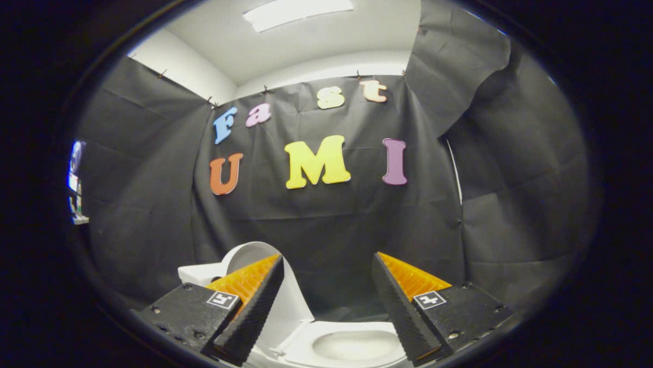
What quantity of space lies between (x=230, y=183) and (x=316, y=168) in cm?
65.6

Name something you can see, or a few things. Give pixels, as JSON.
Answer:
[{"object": "bowl", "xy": [356, 345]}]

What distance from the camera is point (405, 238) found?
88.9cm

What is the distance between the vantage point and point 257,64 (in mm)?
1709

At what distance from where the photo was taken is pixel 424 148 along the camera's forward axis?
2.950 feet

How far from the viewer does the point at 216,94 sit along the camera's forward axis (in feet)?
5.48

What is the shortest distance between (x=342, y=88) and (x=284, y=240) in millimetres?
1320

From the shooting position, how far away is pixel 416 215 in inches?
35.00

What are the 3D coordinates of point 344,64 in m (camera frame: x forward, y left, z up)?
(1.515, -0.185, 1.554)

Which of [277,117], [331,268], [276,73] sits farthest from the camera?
[276,73]

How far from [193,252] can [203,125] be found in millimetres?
1317

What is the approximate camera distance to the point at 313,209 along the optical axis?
39.56 inches

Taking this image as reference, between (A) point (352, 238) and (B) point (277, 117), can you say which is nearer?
(A) point (352, 238)

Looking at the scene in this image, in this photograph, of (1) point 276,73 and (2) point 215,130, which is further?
(1) point 276,73

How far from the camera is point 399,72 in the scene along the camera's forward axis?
1.30 metres

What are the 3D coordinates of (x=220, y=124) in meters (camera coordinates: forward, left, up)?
(1.331, 0.996, 0.647)

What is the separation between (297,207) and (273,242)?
30.6 centimetres

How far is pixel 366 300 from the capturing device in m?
0.84
